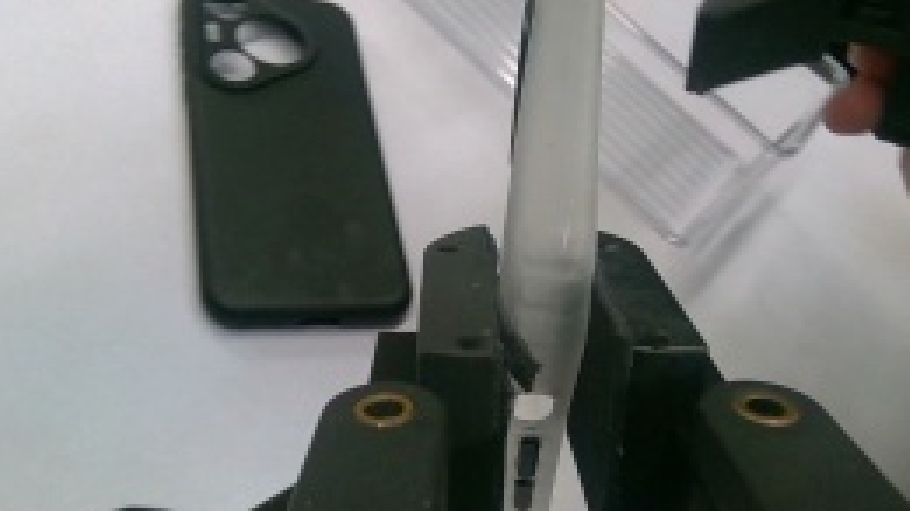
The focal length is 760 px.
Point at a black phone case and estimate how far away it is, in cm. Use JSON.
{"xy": [295, 215], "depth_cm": 28.2}
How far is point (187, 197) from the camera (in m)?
0.280
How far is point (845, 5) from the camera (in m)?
0.187
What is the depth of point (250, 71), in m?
0.311
